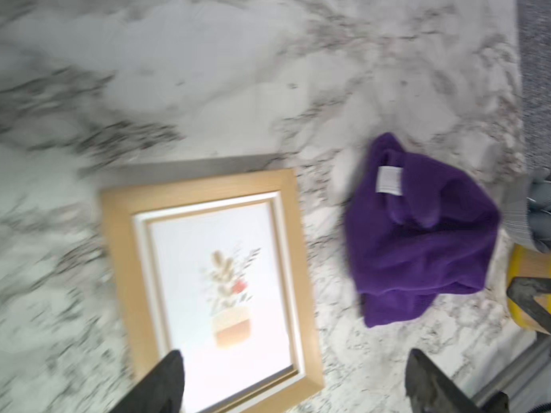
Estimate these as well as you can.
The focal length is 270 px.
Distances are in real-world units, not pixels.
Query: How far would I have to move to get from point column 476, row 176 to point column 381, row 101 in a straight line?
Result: 21.5 centimeters
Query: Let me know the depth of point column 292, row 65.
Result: 24.2 centimeters
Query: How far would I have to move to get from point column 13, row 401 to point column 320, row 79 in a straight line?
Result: 31.4 centimeters
